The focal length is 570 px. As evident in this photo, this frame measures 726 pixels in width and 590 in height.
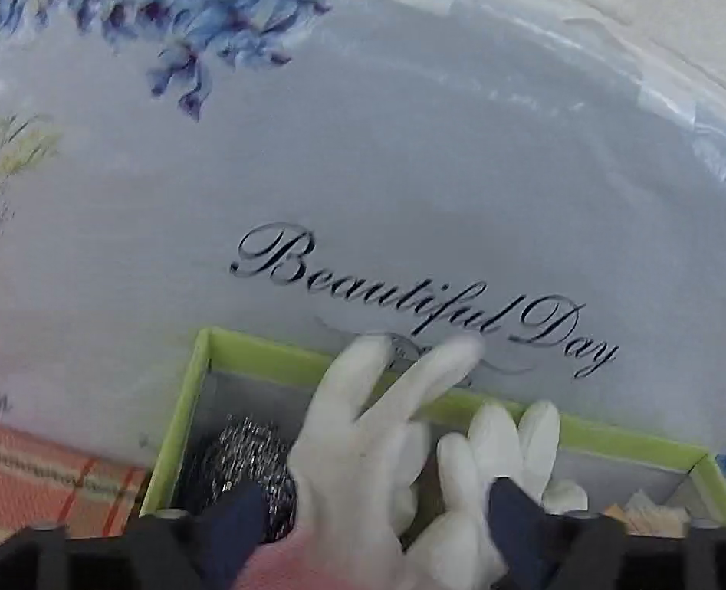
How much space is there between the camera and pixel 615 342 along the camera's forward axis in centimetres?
24.0

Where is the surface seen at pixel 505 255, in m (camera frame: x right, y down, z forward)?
(0.056, -0.016, 0.218)

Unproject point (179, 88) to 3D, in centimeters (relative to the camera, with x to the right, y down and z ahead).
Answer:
(-6.4, -7.3, 18.2)

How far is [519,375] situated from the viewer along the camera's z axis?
0.247 meters

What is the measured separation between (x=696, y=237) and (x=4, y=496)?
334 mm

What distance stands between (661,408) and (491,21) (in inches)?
8.08

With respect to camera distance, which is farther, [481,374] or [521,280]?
[481,374]

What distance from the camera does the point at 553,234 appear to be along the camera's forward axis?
0.214 meters

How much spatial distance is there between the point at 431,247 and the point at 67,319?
0.158 meters

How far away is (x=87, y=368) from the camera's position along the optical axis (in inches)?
9.48

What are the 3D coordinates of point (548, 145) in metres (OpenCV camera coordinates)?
(0.068, -0.056, 0.198)

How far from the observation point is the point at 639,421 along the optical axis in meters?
0.264

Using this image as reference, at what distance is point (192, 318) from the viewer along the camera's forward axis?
22.9 cm

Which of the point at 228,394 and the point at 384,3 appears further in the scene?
the point at 228,394

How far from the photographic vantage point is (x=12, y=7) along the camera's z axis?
6.35 inches

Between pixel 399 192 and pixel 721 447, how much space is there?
244 millimetres

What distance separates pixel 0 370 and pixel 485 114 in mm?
248

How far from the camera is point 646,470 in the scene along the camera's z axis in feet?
0.895

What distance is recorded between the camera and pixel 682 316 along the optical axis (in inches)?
9.22

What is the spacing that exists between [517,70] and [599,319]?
0.372ft

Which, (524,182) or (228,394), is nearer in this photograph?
(524,182)
